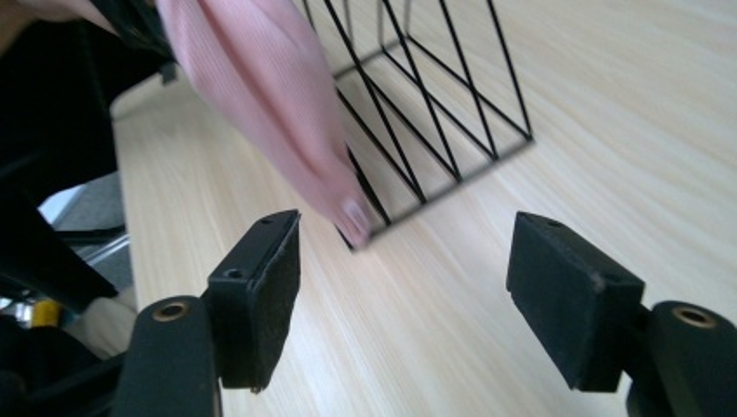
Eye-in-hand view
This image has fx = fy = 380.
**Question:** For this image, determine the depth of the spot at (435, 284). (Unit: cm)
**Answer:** 25.0 centimeters or so.

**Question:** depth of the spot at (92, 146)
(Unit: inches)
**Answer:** I'd say 43.7 inches.

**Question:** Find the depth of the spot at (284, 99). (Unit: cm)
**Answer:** Somewhere near 18.0 centimeters.

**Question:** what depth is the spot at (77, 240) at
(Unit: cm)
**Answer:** About 121.6 centimeters.

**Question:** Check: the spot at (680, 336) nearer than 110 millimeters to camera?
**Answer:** yes

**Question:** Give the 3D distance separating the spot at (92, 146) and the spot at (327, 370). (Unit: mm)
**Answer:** It's about 1208 millimeters.

